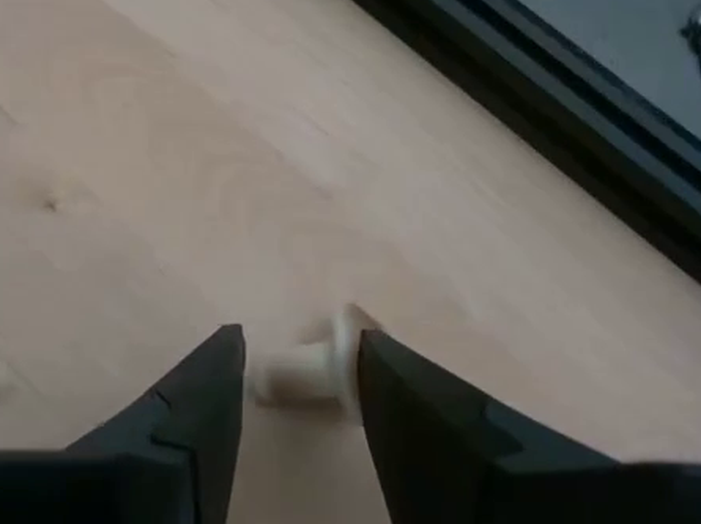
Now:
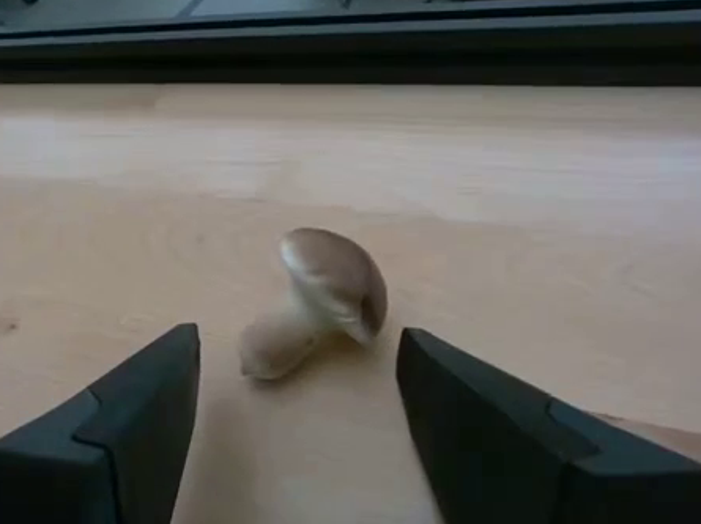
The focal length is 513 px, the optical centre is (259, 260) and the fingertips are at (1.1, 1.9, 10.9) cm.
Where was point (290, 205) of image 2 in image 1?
[349, 218]
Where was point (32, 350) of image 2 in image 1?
[66, 244]
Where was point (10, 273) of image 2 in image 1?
[62, 135]
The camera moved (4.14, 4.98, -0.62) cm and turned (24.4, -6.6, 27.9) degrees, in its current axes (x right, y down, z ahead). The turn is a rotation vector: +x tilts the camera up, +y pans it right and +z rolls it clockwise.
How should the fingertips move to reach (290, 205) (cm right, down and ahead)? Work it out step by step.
In image 1: (349, 218)
Lens distortion: small
Corrected for the turn = (349, 218) rotated by (-24.4, 6.6, -27.9) degrees = (437, 380)
Shift in y = 380 − 205 = 175 px
Pixels from centre = 380 − 260 = 120 px
Depth = (focal length × move down − pixels from centre × move ahead) / shift = (513 × 4.98 − 120 × (-0.62)) / 175 = (2554.74 − (-74.4)) / 175 = 2629.14 / 175 = 15.0 cm
Right of the camera = (x − centre x) × depth / focal length = (290 − 259) × 15.0 / 513 = 0.9 cm
Down from the camera = (y − centre y) × depth / focal length = (205 − 260) × 15.0 / 513 = -1.6 cm
Offset = (right, down, depth) − fingertips = (0.9, -1.6, 15.0) − (1.1, 1.9, 10.9) = (-0.2, -3.5, 4.1) cm
Between the fingers? no
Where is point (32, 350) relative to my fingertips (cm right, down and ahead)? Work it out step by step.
In image 1: (66, 244)
Lens distortion: small
Corrected for the turn = (66, 244) rotated by (-24.4, 6.6, -27.9) degrees = (183, 551)
Shift in y = 551 − 350 = 201 px
Pixels from centre = 551 − 260 = 291 px
Depth = (focal length × move down − pixels from centre × move ahead) / shift = (513 × 4.98 − 291 × (-0.62)) / 201 = (2554.74 − (-180.42)) / 201 = 2735.16 / 201 = 13.6 cm
Right of the camera = (x − centre x) × depth / focal length = (32 − 259) × 13.6 / 513 = -6.0 cm
Down from the camera = (y − centre y) × depth / focal length = (350 − 260) × 13.6 / 513 = 2.4 cm
Offset = (right, down, depth) − fingertips = (-6.0, 2.4, 13.6) − (1.1, 1.9, 10.9) = (-7.1, 0.5, 2.7) cm
Between the fingers? no
